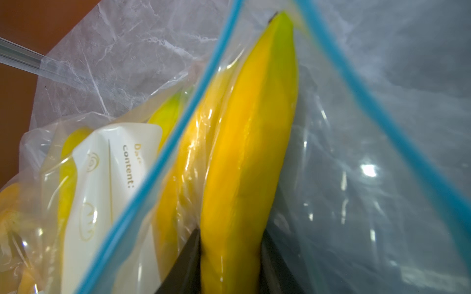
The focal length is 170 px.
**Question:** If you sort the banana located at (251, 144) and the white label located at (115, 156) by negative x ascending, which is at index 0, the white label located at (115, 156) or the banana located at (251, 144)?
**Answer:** The banana.

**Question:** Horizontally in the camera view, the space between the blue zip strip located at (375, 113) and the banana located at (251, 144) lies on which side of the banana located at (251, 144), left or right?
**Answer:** Right.

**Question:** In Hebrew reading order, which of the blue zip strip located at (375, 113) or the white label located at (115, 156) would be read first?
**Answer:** The blue zip strip.

